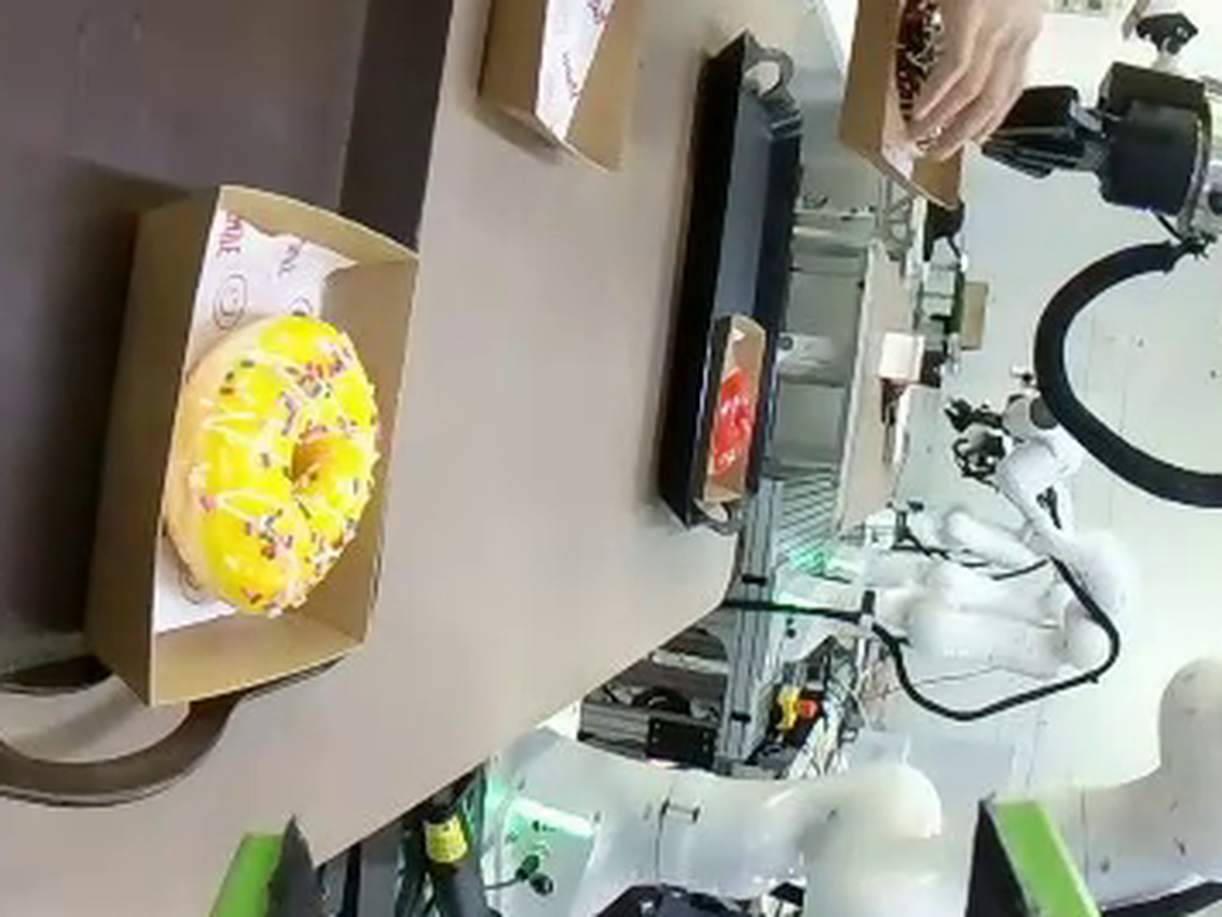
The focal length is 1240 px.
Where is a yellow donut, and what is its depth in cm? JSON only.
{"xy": [276, 465], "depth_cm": 35.8}
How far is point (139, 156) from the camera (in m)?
0.326
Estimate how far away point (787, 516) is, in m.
2.791
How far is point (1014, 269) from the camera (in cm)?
489.6
